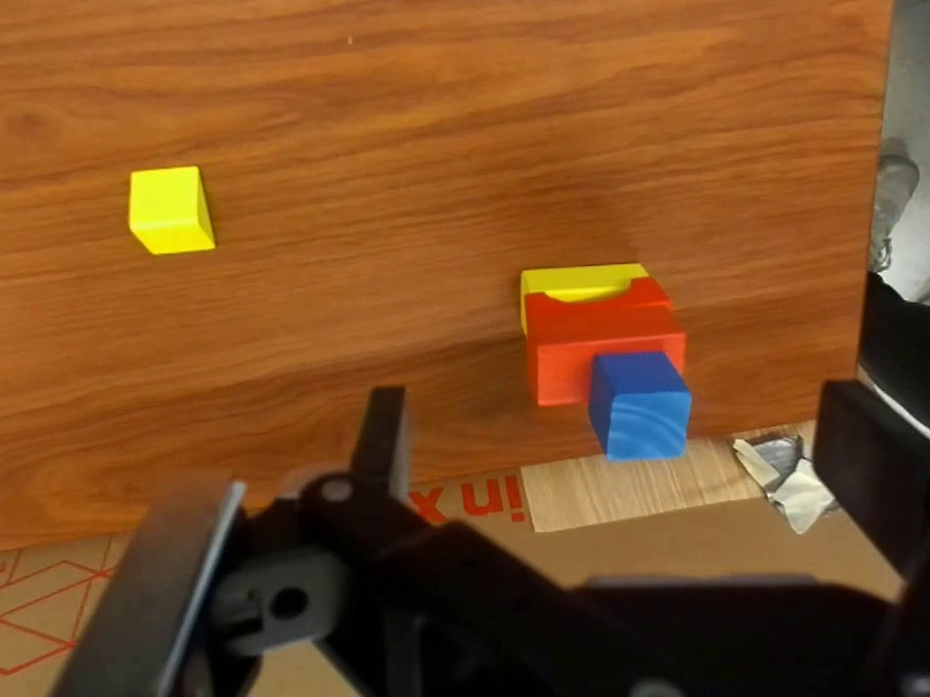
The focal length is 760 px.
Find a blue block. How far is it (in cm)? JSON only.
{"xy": [640, 399], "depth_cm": 29.0}
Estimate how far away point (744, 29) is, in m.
0.346
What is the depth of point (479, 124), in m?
0.355
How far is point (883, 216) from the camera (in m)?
1.164
